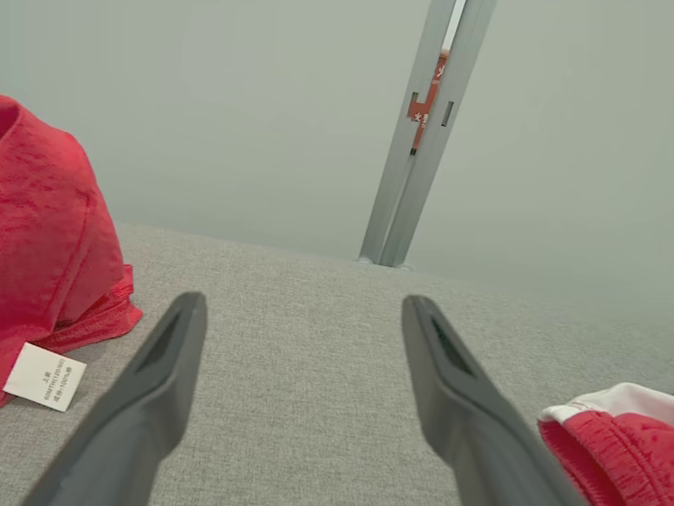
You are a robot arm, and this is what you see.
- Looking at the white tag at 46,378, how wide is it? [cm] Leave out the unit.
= 3.2
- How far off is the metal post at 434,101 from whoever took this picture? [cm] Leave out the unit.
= 67.2
